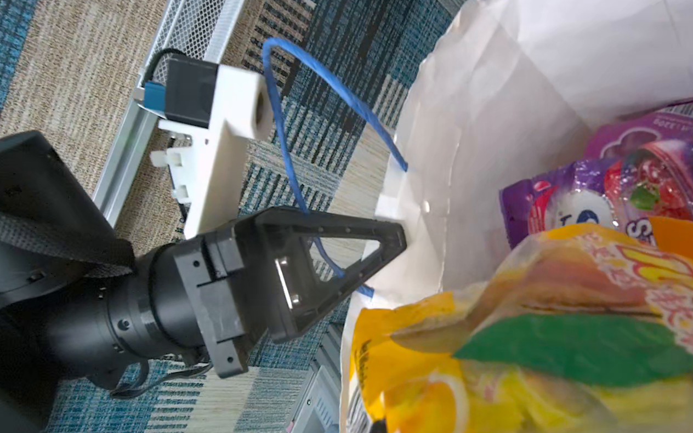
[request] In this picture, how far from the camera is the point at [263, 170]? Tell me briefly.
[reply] Maybe 59.4 centimetres.
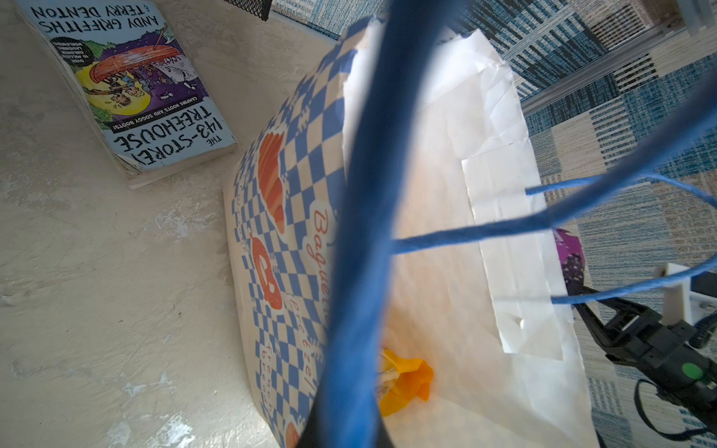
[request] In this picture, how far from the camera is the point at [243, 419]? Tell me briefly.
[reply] Maybe 29.4 centimetres.
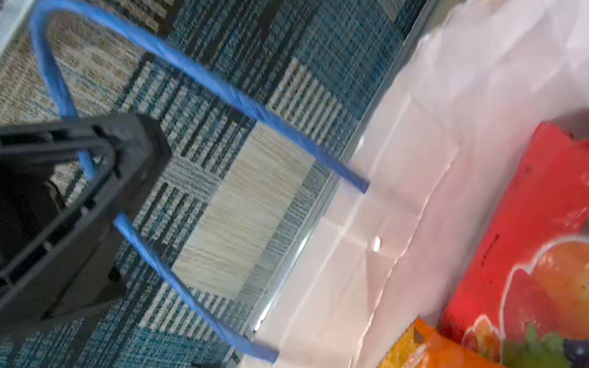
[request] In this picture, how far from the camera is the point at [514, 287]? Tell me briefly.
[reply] Maybe 15.3 centimetres.
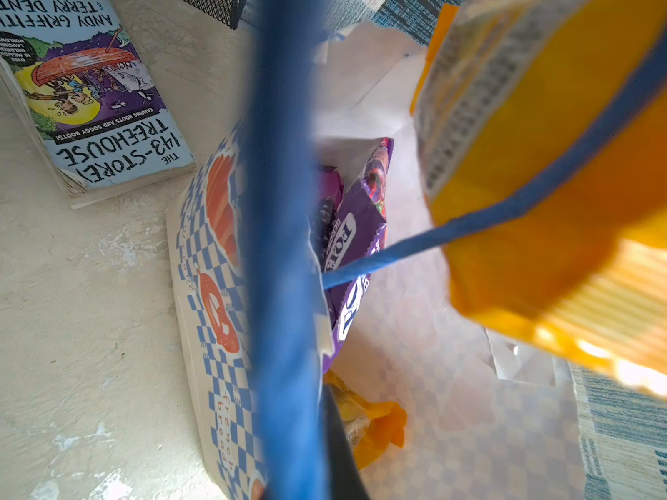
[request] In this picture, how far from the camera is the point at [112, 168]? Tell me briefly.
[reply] Maybe 26.1 centimetres.
